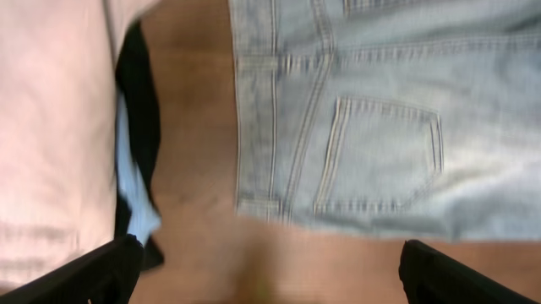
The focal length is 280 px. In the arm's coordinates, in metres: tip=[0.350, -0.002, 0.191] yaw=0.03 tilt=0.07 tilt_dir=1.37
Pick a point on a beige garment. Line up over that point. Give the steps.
Beige garment: pixel (61, 34)
Going straight down, the gripper lands at: (267, 112)
Gap right in the picture ~ -0.164 m
Gap up in the picture ~ 0.072 m
Picture right, in the arm's axes = (cos(yaw), sin(yaw)) = (cos(0.03), sin(0.03)) = (1.000, 0.030)
Picture up, in the arm's axes = (-sin(yaw), cos(yaw)) = (-0.030, 1.000)
Move = gap right * picture right + gap up * picture up = -0.164 * (1.000, 0.030) + 0.072 * (-0.030, 1.000) = (-0.166, 0.067) m
New position = tip + move = (0.350, -0.002) + (-0.166, 0.067) = (0.184, 0.065) m
Length of the move = sqrt((-0.166)**2 + 0.067**2) = 0.179 m
Lined up to begin with (within 0.02 m)? 0.179 >= 0.02, so no
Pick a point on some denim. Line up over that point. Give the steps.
Denim: pixel (390, 84)
Going straight down, the gripper lands at: (267, 112)
Gap right in the picture ~ 0.121 m
Gap up in the picture ~ 0.028 m
Picture right, in the arm's axes = (cos(yaw), sin(yaw)) = (cos(0.03), sin(0.03)) = (1.000, 0.030)
Picture up, in the arm's axes = (-sin(yaw), cos(yaw)) = (-0.030, 1.000)
Move = gap right * picture right + gap up * picture up = 0.121 * (1.000, 0.030) + 0.028 * (-0.030, 1.000) = (0.120, 0.032) m
New position = tip + move = (0.350, -0.002) + (0.120, 0.032) = (0.470, 0.030) m
Length of the move = sqrt(0.120**2 + 0.032**2) = 0.124 m
Lined up to begin with (within 0.02 m)? 0.124 >= 0.02, so no
